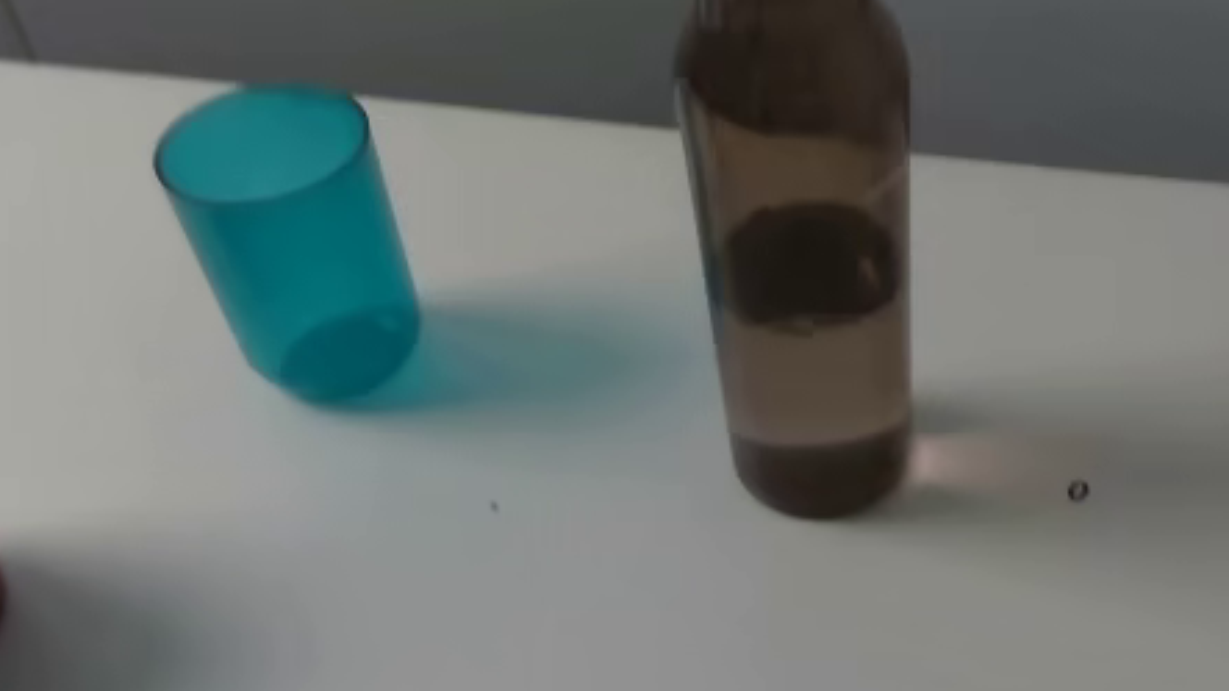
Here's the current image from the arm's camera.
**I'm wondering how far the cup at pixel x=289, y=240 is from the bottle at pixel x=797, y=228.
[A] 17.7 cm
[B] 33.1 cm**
A

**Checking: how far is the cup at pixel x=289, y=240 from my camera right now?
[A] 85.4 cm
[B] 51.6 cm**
B

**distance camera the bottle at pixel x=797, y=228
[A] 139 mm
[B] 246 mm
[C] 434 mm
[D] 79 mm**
C

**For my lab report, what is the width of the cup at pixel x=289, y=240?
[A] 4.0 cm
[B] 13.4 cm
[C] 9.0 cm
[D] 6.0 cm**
D

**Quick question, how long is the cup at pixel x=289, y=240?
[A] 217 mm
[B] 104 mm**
B

